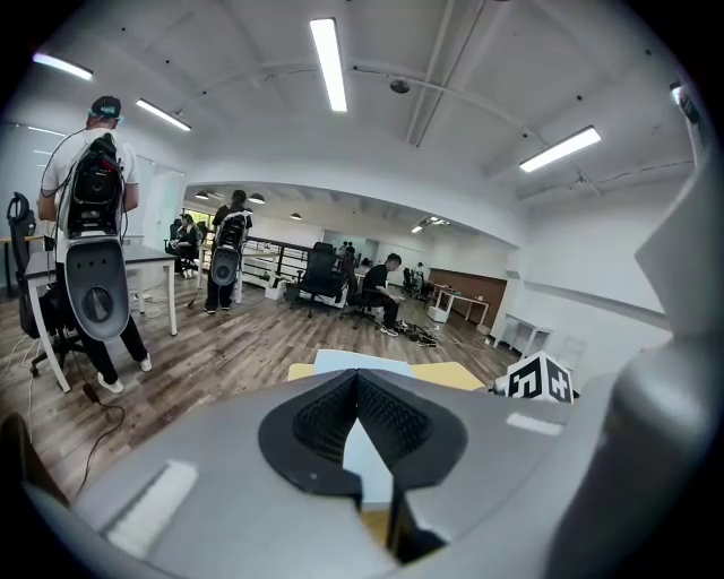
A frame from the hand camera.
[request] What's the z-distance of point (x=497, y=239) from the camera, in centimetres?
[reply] around 292 centimetres
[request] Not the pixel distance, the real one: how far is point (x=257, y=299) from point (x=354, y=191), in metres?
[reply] around 2.56 metres
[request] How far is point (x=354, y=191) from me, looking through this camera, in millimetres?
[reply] around 2880 millimetres
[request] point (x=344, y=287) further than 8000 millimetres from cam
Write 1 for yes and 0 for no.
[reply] 0
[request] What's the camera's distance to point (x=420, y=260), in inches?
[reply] around 207 inches
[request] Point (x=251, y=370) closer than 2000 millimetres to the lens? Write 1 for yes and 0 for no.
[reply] 1
